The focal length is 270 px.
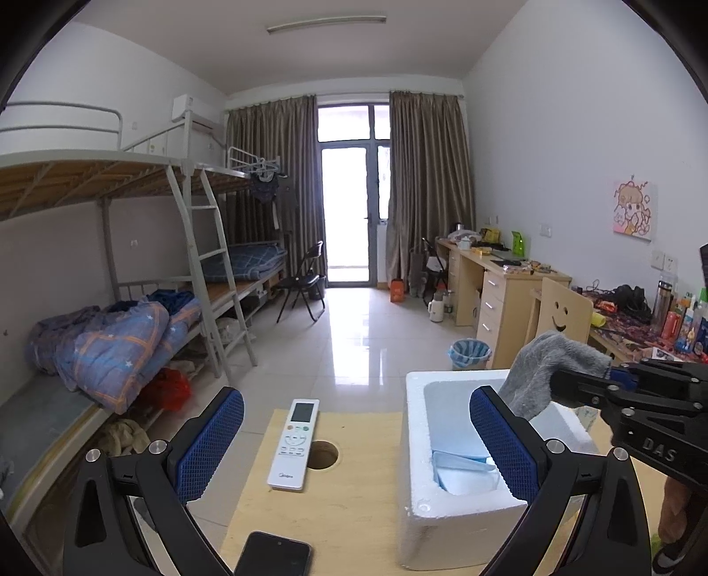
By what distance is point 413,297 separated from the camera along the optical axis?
3318 mm

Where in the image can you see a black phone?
[275, 554]

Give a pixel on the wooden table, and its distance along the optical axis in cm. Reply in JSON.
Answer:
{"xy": [336, 510], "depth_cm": 27.2}

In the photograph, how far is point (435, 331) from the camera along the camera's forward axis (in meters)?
2.441

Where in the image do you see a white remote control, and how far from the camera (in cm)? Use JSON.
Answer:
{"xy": [293, 443], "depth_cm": 36.0}

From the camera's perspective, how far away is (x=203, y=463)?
69mm

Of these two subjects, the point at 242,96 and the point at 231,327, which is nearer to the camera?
the point at 231,327

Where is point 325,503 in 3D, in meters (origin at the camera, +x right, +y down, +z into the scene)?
(-0.039, 0.248, 0.282)

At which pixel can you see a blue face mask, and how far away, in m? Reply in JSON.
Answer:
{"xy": [460, 472], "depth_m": 0.270}

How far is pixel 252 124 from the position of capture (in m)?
2.928

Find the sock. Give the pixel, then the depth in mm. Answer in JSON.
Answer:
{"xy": [544, 368], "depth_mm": 141}

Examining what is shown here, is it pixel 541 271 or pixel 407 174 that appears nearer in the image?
pixel 541 271

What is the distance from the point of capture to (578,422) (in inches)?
6.98

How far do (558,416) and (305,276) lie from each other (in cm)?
272.3

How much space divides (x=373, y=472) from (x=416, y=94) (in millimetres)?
3950

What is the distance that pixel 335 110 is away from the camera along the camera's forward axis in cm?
301.6

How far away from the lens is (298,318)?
278.0 cm

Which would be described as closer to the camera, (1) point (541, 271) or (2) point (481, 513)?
(2) point (481, 513)

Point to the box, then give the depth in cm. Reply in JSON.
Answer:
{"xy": [414, 443], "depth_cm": 19.5}

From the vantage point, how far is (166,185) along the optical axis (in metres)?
1.670

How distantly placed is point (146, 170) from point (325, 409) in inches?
70.86

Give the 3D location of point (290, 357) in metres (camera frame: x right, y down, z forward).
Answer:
(-0.504, 0.378, 2.042)

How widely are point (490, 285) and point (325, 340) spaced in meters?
1.400
